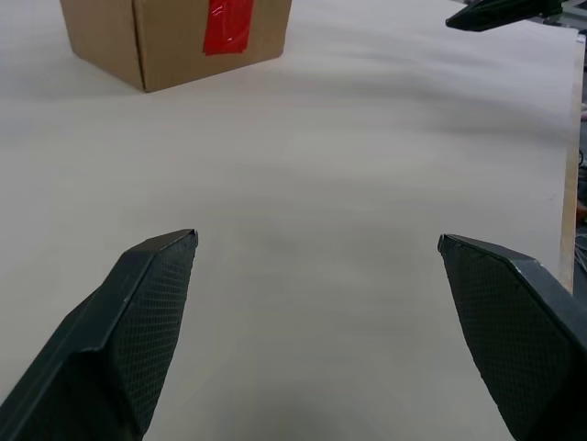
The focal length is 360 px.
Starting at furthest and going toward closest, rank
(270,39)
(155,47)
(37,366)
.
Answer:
(270,39) > (155,47) > (37,366)

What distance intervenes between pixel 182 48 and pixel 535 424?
0.936 ft

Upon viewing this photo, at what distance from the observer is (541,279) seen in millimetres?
67

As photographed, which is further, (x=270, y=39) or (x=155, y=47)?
(x=270, y=39)

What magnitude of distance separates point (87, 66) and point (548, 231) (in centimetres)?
34.8

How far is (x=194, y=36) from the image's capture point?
0.264 metres

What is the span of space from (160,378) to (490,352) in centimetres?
6.9

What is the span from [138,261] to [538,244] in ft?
0.706

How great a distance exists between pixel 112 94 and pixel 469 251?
0.262 meters

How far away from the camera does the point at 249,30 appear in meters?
0.300

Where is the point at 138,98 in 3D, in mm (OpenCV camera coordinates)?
(-110, -89, 259)

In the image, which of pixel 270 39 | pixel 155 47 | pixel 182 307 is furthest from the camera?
pixel 270 39

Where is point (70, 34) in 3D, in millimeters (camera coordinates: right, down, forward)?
(-178, -150, 285)

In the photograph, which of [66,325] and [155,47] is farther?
[155,47]

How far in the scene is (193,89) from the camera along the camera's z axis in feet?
0.915

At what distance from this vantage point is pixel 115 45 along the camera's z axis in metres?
0.256

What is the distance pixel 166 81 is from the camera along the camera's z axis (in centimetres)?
26.9

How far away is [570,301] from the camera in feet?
0.205

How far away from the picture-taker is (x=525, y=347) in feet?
0.215

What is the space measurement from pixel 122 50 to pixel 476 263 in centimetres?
26.9

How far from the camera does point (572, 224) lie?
0.223m

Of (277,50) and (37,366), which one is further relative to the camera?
(277,50)

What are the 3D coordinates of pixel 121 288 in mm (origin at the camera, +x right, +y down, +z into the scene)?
(-30, 12, 64)
